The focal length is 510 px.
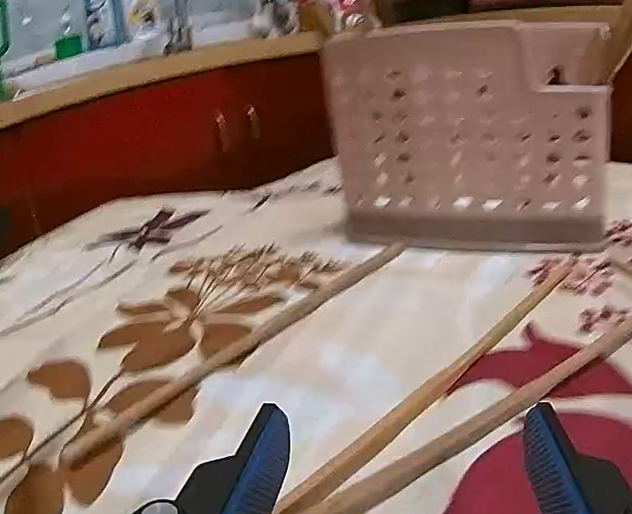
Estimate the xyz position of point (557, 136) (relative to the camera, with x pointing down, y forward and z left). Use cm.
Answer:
(-7.4, 27.4, -14.1)

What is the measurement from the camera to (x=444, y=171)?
0.311m

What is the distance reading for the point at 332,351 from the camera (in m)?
0.245

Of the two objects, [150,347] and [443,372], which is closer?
[443,372]

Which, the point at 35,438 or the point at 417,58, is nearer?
the point at 35,438

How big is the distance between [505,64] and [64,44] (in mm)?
1346

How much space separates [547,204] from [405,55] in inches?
5.02

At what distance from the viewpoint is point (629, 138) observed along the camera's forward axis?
2.106 ft

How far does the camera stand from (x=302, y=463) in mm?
177

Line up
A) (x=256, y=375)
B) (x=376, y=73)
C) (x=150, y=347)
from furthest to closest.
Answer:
(x=376, y=73)
(x=150, y=347)
(x=256, y=375)

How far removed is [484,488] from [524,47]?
0.233 m

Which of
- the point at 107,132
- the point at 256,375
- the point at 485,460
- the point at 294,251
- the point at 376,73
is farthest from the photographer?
the point at 107,132

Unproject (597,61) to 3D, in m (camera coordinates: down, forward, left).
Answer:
(-0.129, 0.273, -0.173)

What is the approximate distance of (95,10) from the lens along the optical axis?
121.1 centimetres

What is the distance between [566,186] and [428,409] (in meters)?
0.176

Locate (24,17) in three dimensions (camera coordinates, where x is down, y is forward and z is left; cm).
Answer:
(-74.5, 128.8, 95.0)

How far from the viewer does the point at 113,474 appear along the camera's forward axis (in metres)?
0.187

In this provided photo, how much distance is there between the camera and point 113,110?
81.1 cm

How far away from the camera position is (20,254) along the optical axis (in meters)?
0.536

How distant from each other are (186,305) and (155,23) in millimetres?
1315

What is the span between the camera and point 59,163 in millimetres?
789

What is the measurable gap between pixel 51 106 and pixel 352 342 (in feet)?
2.425
